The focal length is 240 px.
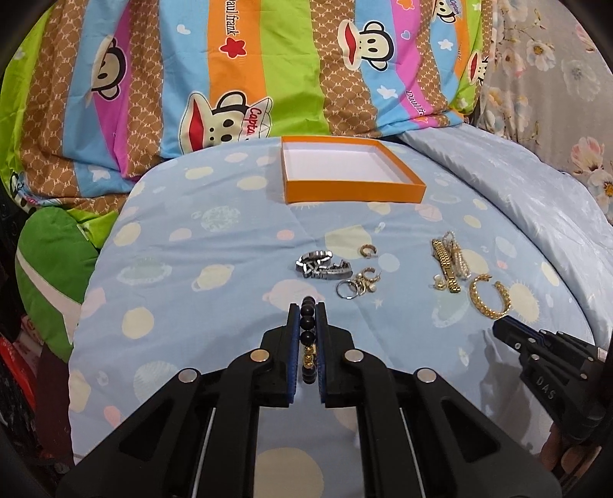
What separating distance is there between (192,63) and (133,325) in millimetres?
511

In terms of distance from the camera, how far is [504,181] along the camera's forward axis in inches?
15.22

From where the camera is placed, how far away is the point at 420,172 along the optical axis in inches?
16.49

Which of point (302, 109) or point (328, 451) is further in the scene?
point (302, 109)

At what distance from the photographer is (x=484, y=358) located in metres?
0.154

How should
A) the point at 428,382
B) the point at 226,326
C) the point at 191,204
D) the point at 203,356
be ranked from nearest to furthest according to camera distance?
1. the point at 428,382
2. the point at 203,356
3. the point at 226,326
4. the point at 191,204

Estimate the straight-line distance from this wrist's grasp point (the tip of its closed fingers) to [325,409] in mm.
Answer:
77

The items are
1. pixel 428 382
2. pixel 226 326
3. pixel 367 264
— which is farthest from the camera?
pixel 367 264

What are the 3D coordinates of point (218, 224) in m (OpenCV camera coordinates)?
(-0.105, -0.029, 0.268)

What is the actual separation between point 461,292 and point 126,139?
0.688 metres

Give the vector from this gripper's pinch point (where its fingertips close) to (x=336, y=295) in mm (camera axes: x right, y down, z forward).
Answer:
(27, 7, 75)

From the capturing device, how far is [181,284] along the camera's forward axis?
0.665 ft

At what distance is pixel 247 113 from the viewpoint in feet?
1.483

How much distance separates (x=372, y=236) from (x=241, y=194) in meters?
0.185

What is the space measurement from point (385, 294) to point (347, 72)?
61.1 centimetres

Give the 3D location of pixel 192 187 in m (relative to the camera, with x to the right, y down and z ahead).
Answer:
(-0.178, -0.097, 0.331)

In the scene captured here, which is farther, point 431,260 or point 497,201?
point 497,201

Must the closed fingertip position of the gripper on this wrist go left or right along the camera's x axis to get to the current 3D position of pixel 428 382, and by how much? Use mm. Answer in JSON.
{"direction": "right", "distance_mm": 35}

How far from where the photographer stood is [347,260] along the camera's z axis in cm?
23.6

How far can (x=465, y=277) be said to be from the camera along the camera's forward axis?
0.725 ft

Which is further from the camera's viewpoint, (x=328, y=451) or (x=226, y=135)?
(x=226, y=135)

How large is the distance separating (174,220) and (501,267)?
1.444ft

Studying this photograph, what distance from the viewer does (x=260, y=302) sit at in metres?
0.196

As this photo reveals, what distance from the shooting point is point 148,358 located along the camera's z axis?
14.5 centimetres

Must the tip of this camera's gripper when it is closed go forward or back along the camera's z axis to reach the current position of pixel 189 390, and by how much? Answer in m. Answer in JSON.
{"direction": "back", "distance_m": 0.080}

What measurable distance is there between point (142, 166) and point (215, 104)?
0.211 metres

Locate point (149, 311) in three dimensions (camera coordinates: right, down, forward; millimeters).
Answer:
(-144, 58, 176)
